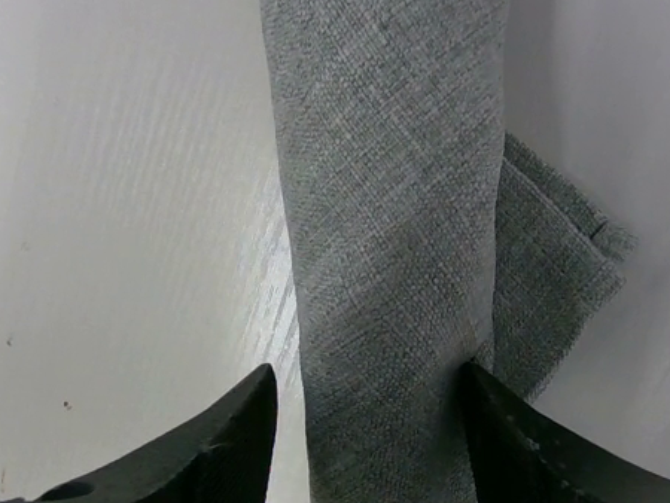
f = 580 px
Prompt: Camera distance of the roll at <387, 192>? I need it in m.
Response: Approximately 0.118 metres

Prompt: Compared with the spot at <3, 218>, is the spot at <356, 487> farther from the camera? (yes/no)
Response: No

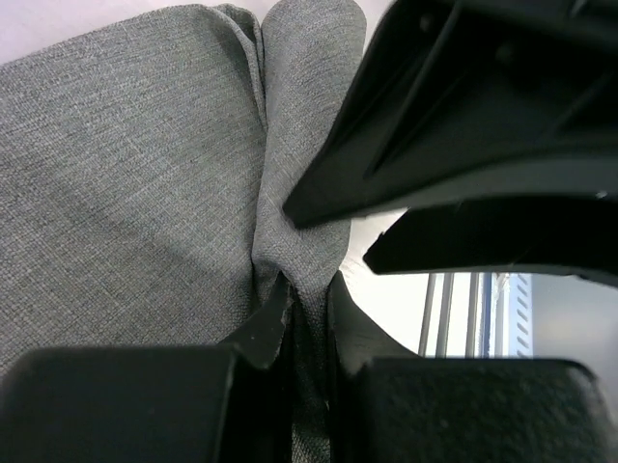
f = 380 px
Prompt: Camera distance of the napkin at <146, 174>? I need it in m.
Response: Approximately 0.135 metres

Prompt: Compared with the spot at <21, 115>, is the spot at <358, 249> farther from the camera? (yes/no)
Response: Yes

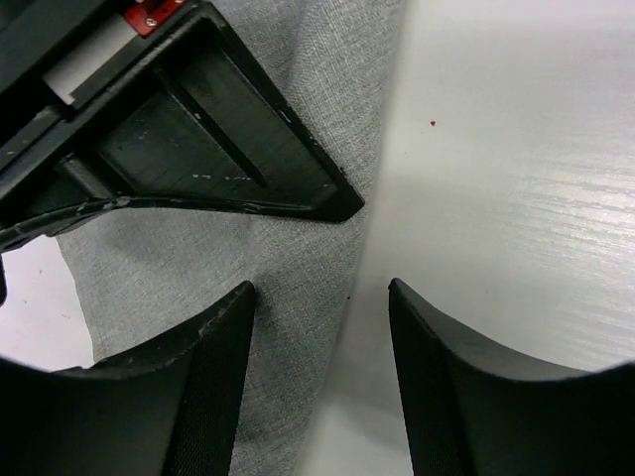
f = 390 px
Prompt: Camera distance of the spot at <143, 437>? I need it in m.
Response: Approximately 0.061 metres

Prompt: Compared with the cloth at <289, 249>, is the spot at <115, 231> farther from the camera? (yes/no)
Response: Yes

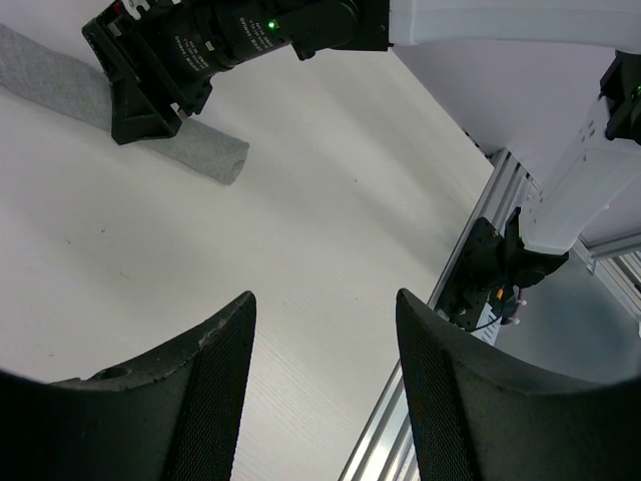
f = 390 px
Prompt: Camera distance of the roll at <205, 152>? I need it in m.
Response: Approximately 0.439 metres

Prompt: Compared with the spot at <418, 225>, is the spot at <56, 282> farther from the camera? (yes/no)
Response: No

